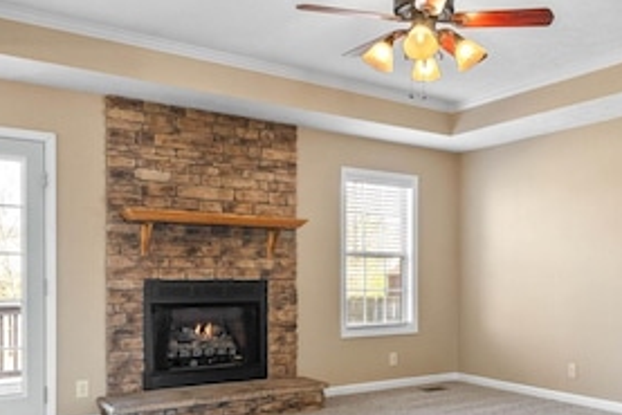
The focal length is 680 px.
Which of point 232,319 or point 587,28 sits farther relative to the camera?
point 232,319

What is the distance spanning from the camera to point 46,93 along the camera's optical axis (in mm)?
5467

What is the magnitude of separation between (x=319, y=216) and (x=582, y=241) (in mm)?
2447

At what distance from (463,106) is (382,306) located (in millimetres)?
2149

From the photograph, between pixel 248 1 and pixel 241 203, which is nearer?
pixel 248 1

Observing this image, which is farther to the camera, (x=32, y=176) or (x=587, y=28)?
(x=32, y=176)

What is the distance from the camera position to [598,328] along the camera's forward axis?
556 cm

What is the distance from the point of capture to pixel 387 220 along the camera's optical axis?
693 centimetres

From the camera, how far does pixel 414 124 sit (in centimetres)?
633

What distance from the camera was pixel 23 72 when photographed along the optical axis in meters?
5.12

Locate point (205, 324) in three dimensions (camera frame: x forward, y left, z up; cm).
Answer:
(598, 86, -101)

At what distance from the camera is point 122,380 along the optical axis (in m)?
5.55

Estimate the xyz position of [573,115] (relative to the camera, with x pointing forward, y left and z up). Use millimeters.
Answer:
(5563, -2234, 782)

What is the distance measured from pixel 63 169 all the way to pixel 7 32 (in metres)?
1.07

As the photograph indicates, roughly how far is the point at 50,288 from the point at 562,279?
423 cm

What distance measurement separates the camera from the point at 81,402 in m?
5.39

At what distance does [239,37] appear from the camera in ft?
16.5

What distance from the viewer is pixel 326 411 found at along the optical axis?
564 cm

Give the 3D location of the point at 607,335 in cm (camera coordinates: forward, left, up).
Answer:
(547, -257, -110)

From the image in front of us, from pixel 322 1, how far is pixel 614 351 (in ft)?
12.1

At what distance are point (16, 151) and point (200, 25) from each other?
5.41 feet
